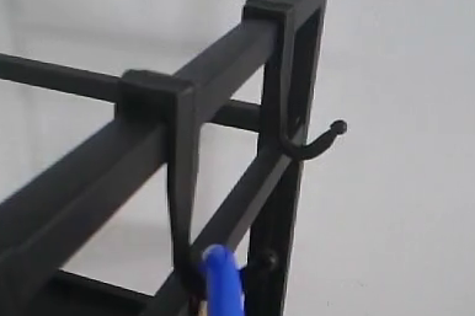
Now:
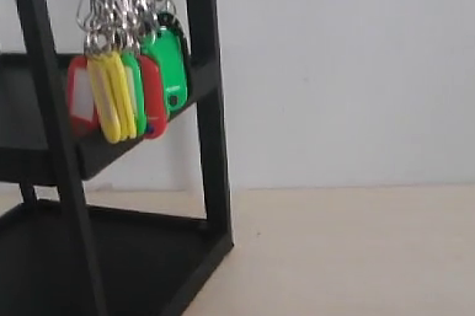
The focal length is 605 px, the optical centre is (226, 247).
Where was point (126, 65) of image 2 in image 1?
out of view
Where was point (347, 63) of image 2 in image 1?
[431, 283]
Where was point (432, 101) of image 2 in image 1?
out of view
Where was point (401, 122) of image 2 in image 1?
out of view
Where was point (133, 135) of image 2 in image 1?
out of view
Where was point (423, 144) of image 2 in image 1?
out of view
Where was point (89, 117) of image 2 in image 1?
out of view
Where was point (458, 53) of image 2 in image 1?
out of view
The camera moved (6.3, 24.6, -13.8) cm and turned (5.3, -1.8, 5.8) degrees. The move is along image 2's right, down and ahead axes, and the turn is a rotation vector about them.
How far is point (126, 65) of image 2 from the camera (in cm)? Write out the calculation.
In image 1: out of view, so can't triangulate
Estimated depth ≈ 33.0 cm
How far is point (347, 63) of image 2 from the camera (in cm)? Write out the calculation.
In image 1: (431, 283)
Lens distortion: small
Without the rotation = (431, 283) rotated by (-5.3, 1.8, -5.8) degrees = (460, 318)
Shift in y = 318 - 63 = 255 px
Pixels from centre = 318 - 247 = 71 px
Depth = (focal length × move down - pixels from centre × move ahead) / shift = (605 × 24.6 - 71 × (-13.8)) / 255 = (14883 - (-979.8)) / 255 = 15862.8 / 255 = 62.2 cm
